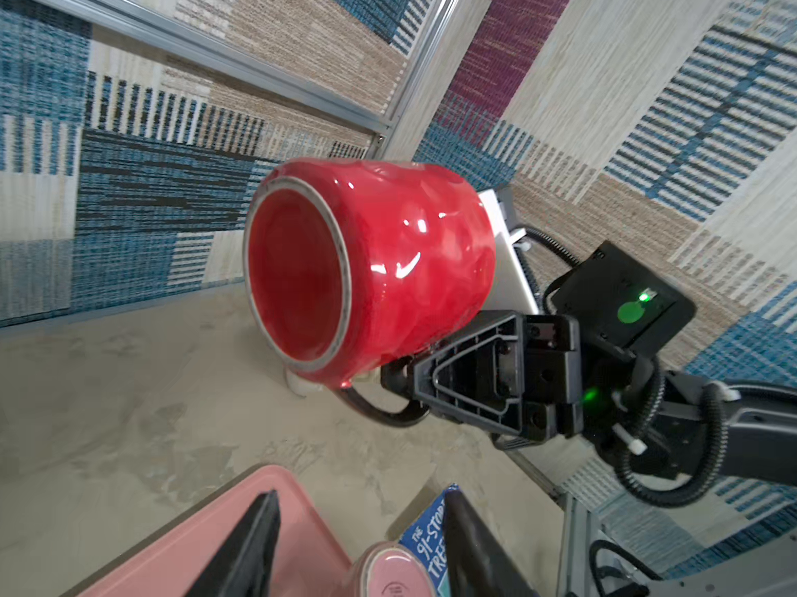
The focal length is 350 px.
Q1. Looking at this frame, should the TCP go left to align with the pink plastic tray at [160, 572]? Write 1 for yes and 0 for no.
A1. 1

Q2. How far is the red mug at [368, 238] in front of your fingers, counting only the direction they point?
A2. 4.0 centimeters

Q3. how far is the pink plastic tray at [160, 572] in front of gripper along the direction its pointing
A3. 11.6 centimeters

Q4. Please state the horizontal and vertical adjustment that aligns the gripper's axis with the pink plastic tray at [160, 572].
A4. left by 18.7 centimeters / down by 29.2 centimeters

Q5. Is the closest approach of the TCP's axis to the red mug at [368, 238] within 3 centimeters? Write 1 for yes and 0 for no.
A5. 0

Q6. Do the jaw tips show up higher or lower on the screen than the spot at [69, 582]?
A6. higher

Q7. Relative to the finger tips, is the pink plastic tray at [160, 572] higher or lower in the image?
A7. lower

